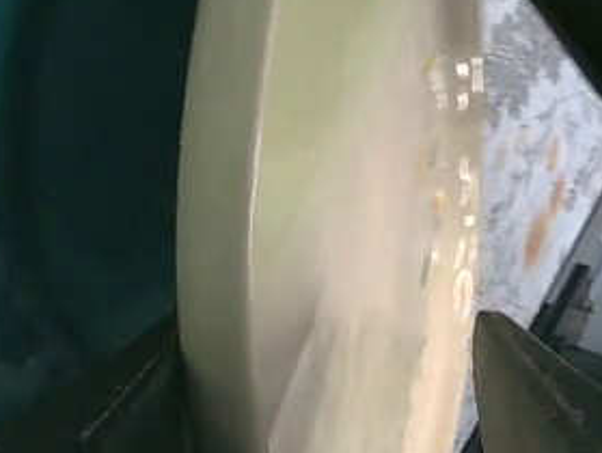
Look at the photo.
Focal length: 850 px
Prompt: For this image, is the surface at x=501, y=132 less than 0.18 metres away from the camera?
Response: No

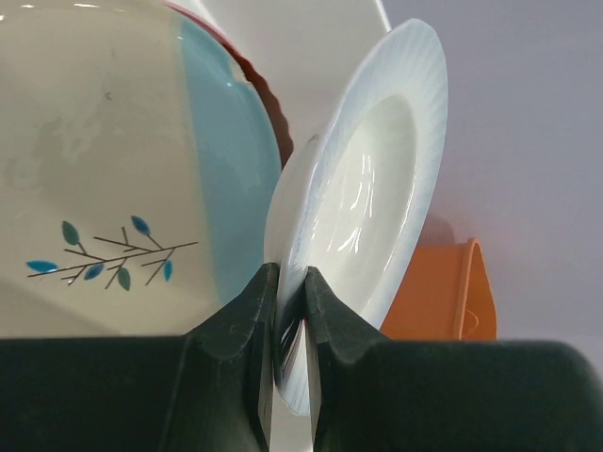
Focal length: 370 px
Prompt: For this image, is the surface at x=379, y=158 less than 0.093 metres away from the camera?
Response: No

